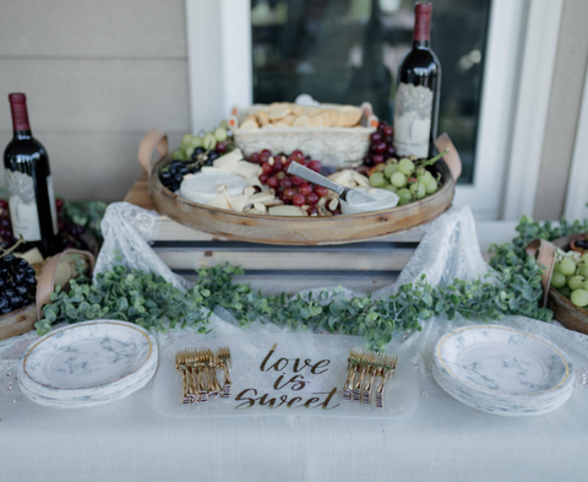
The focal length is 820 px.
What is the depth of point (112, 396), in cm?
108.1
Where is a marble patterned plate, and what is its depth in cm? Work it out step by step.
Position in the image: (502, 362)
Opposite edges: (435, 350), (572, 377)
Size in pixels = sqrt((572 - 435)^2 + (377 - 350)^2) = 140 px
Actual size: about 19.3 cm
Depth = focal length * actual size / size in pixels = 820 * 19.3 / 140 = 113.0 cm
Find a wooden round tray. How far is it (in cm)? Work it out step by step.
Position in the image: (295, 225)
Opposite edges: (153, 202), (445, 210)
Size in pixels = sqrt((445 - 153)^2 + (210 - 202)^2) = 292 px
Actual size: about 44.6 cm
Depth = focal length * actual size / size in pixels = 820 * 44.6 / 292 = 125.2 cm
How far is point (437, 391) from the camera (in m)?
1.13
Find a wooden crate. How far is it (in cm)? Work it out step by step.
Position in the image: (282, 259)
Opposite edges: (154, 239), (399, 269)
Size in pixels = sqrt((399 - 154)^2 + (269 - 239)^2) = 247 px
Actual size: about 39.9 cm
Depth = focal length * actual size / size in pixels = 820 * 39.9 / 247 = 132.5 cm
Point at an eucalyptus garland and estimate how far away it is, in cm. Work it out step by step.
Position in the image: (310, 310)
Opposite edges: (45, 310), (540, 286)
Size in pixels = sqrt((540 - 45)^2 + (310 - 286)^2) = 496 px
Actual size: about 75.5 cm
Depth = focal length * actual size / size in pixels = 820 * 75.5 / 496 = 124.8 cm
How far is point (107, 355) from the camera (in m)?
1.16
